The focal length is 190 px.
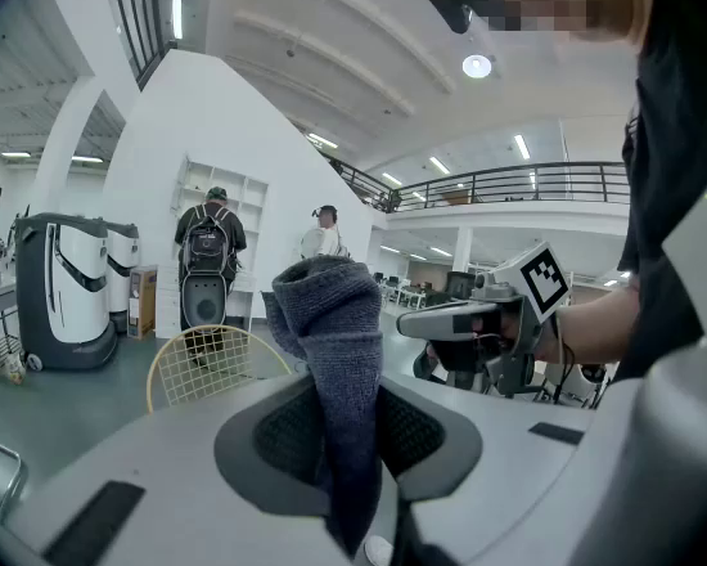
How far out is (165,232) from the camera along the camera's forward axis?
1.62m

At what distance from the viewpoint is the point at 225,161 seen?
6.129ft

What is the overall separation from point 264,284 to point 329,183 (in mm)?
1848

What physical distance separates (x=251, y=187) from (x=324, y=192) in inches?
43.34

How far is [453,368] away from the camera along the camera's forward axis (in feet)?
0.74

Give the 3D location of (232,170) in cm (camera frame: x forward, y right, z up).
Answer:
(193.7, -149.5, 139.4)

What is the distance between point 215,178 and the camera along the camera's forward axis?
1.85m

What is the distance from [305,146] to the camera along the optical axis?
246.8 centimetres

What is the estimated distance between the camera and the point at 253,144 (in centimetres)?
202.1

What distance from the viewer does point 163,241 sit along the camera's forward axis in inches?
64.16

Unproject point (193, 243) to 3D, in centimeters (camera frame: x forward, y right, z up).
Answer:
(125.4, -127.3, 30.5)

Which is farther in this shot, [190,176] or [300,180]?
[300,180]

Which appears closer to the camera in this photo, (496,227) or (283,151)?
(283,151)

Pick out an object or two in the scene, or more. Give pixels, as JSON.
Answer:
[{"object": "dark blue-grey knitted cloth", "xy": [337, 341]}]

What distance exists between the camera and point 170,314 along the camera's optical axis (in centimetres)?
149.1

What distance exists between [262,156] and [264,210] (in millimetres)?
754

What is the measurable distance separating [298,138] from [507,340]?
3251mm

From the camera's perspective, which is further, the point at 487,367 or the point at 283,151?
the point at 283,151
